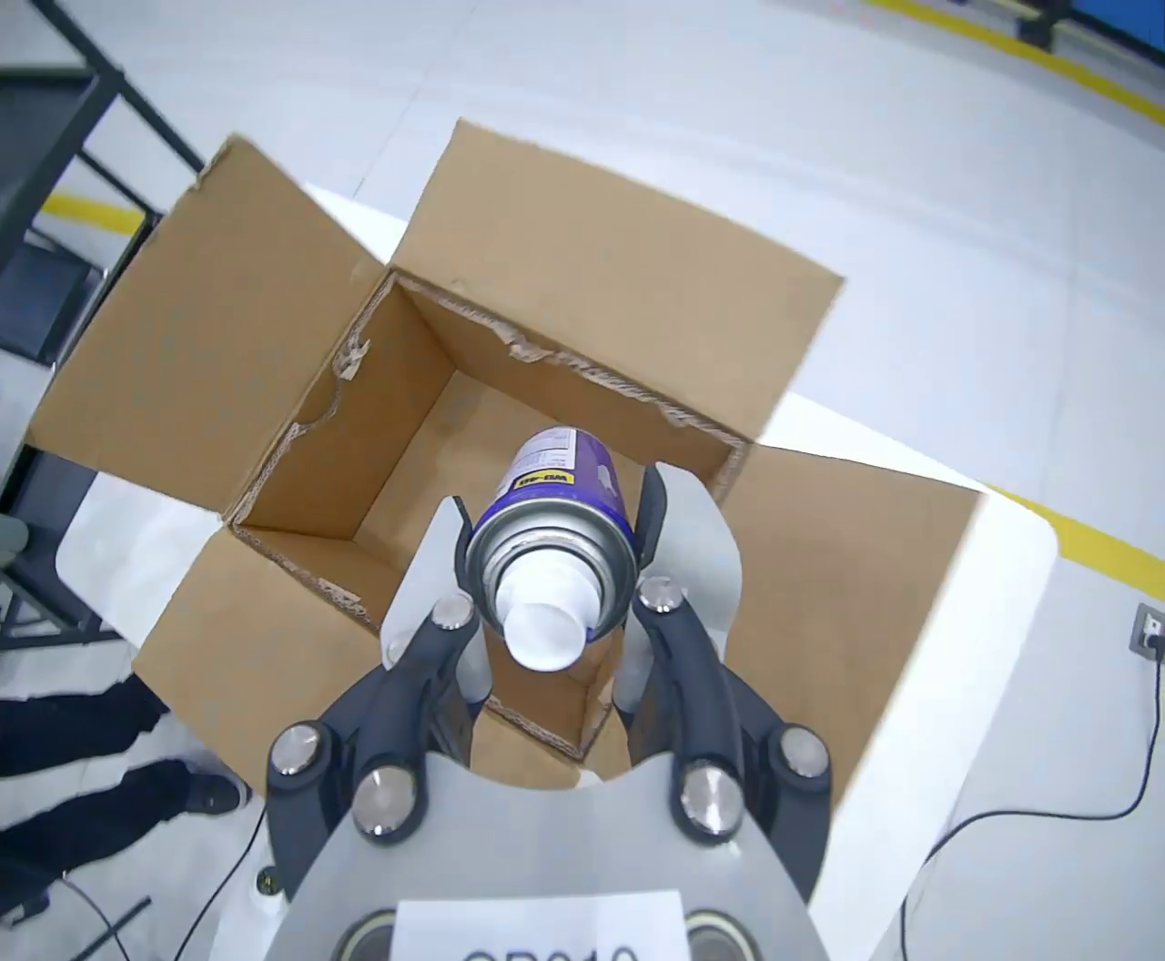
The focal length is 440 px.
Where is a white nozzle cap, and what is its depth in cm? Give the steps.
Position in the image: (548, 601)
Endpoints: (517, 660), (573, 555)
Apparent span = sqrt((573 - 517)^2 + (660 - 555)^2) = 119 px
Actual span: about 2.3 cm
Distance from the camera = focal length * actual span / apparent span = 440 * 2.3 / 119 = 8.5 cm
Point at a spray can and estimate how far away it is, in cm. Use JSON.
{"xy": [552, 565], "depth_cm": 9.1}
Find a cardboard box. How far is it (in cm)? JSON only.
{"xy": [257, 371], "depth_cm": 29.5}
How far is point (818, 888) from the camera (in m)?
0.383
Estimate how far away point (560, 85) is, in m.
1.308
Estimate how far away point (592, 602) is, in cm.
9.1
